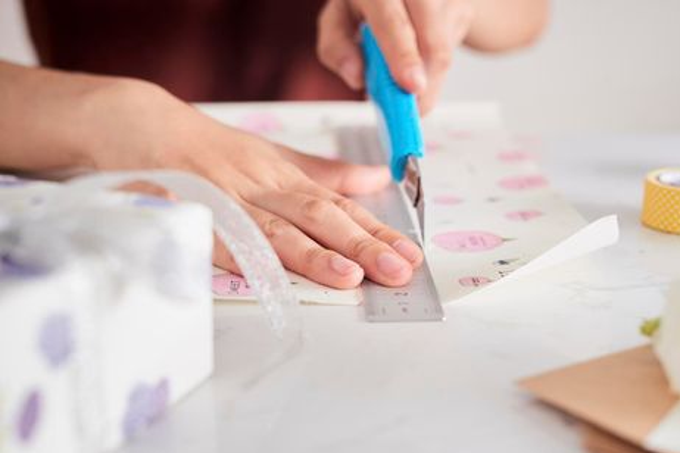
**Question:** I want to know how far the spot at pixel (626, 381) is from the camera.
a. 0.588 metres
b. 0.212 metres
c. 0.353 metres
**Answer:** a. 0.588 metres

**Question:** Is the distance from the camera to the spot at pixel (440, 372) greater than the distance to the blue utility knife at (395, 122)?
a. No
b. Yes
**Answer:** a. No

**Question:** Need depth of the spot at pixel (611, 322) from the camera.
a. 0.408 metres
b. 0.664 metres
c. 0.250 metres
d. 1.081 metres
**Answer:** b. 0.664 metres

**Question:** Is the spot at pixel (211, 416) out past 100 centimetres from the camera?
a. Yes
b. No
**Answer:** b. No

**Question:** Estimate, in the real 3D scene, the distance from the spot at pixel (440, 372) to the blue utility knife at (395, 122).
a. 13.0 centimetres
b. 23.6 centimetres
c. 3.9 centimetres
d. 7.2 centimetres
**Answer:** b. 23.6 centimetres

